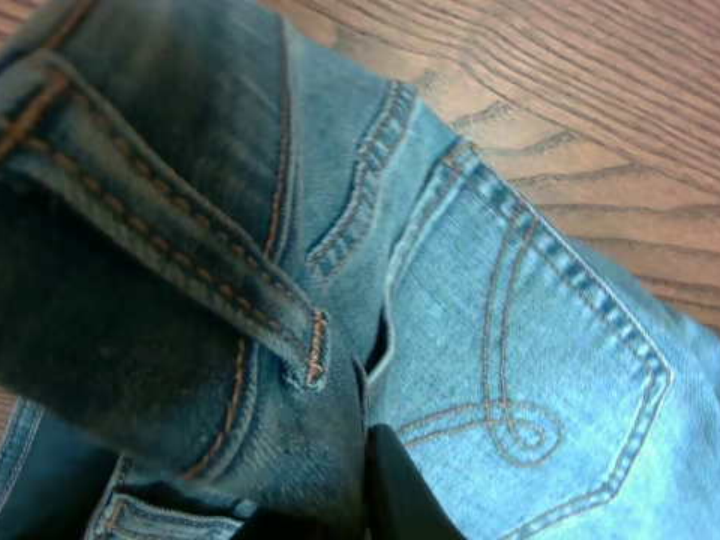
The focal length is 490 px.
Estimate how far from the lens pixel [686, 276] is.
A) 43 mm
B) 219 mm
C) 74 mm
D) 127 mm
B

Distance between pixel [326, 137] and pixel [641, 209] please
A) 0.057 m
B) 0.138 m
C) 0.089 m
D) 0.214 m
B

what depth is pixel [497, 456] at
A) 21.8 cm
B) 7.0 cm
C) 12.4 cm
A

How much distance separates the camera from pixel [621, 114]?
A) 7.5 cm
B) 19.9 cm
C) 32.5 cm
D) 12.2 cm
B

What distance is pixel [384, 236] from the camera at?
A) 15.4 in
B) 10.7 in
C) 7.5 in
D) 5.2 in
C

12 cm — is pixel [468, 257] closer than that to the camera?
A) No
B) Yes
A

